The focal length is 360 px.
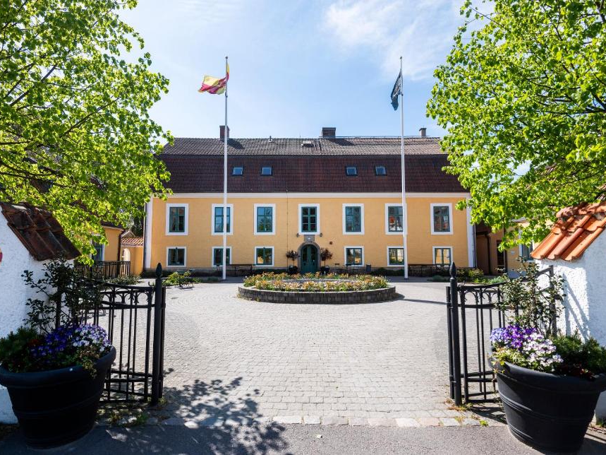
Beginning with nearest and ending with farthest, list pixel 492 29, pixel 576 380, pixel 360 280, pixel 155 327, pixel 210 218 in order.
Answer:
1. pixel 576 380
2. pixel 155 327
3. pixel 492 29
4. pixel 360 280
5. pixel 210 218

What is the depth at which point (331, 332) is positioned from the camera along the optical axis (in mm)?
8522

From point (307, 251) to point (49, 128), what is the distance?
22.6 metres

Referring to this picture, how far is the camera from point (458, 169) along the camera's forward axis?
6.04m

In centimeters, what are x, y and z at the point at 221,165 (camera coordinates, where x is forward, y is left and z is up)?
(2783, 634, 478)

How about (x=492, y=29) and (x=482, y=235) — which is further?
(x=482, y=235)

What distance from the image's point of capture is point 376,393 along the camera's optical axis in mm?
4880

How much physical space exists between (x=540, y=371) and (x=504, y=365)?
0.30 meters

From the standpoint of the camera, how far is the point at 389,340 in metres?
7.76

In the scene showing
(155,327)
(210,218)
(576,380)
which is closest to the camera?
(576,380)

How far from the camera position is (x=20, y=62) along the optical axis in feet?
17.8

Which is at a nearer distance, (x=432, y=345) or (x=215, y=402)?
(x=215, y=402)

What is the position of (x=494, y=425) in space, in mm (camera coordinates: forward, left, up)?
(3934, -2117, -2191)

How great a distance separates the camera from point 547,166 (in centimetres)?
508

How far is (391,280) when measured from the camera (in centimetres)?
2328

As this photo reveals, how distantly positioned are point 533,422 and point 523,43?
4.86m

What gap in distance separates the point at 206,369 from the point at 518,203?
5446 millimetres

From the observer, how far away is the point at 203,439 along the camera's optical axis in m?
3.75

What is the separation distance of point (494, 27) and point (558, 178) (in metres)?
2.68

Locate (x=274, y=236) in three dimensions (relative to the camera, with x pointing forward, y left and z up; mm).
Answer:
(27035, 2180, -666)

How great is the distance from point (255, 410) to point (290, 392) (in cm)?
67

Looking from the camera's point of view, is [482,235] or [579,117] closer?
[579,117]

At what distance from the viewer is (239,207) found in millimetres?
27246
